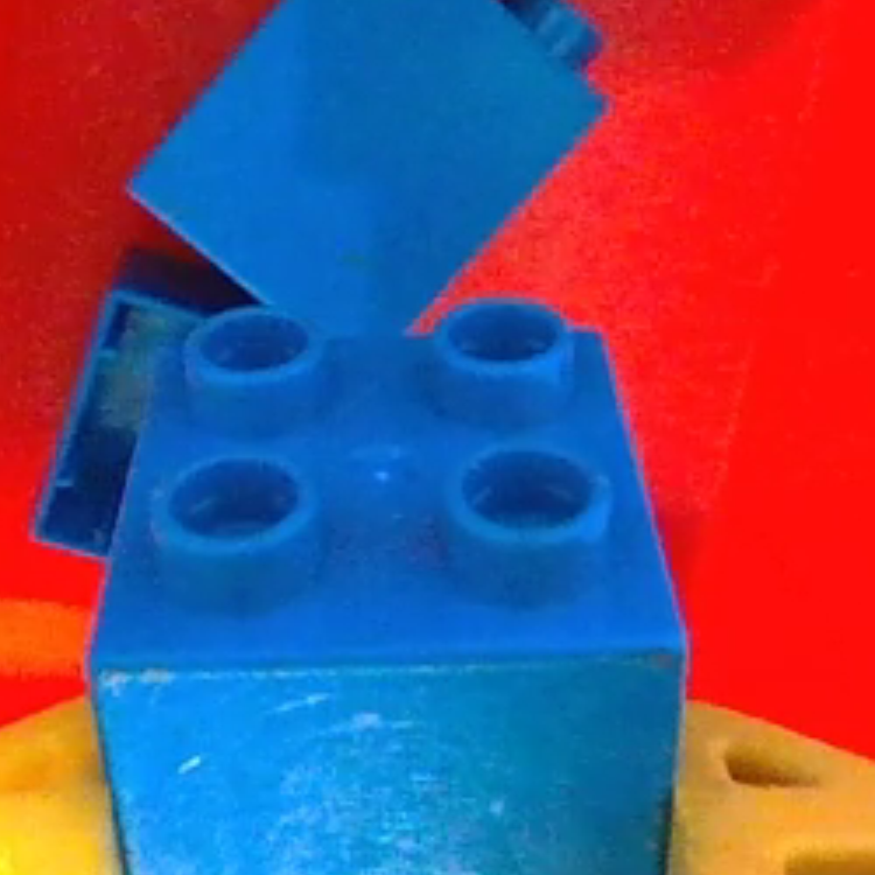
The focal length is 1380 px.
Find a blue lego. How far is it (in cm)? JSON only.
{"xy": [386, 649], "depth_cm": 7.1}
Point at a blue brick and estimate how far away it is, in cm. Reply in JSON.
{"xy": [397, 106], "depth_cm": 13.5}
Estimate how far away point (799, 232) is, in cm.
17.1
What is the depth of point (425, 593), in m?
0.07
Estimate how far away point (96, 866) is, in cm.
6.9
